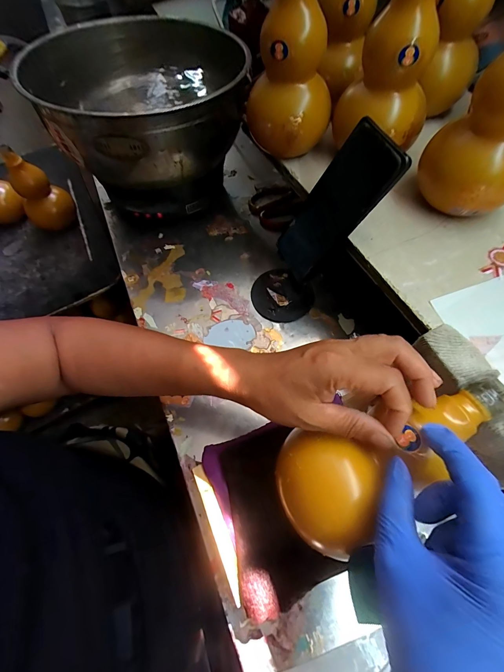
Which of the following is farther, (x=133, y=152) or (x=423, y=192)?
(x=133, y=152)

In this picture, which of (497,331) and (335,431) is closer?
(335,431)

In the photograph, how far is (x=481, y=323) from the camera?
275 millimetres

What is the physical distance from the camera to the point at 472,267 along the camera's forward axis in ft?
1.00

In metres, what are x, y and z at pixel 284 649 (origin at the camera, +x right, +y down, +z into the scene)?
(0.029, 0.282, 0.270)

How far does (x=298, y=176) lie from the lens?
1.268 ft

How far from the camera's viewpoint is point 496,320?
0.28 meters

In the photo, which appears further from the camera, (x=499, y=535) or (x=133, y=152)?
(x=133, y=152)

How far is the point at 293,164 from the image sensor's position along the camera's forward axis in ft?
1.30

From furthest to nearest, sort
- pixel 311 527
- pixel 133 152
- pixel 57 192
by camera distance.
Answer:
pixel 57 192
pixel 133 152
pixel 311 527

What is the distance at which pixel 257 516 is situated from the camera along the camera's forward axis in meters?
0.28

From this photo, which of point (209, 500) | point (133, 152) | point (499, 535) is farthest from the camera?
point (133, 152)

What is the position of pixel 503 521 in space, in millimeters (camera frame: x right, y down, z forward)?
(122, 90, 145)

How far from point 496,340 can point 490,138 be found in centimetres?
18.8

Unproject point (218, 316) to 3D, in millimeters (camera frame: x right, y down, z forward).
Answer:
(-49, -29, 436)

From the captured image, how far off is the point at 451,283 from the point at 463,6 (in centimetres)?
31.7

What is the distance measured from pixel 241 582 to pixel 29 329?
291 millimetres

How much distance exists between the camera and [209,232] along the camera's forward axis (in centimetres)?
52.7

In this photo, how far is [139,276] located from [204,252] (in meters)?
0.11

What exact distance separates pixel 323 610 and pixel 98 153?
1.876 ft

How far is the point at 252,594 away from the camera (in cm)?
24.7

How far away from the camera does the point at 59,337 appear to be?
0.28m

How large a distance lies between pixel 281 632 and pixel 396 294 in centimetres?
33.4
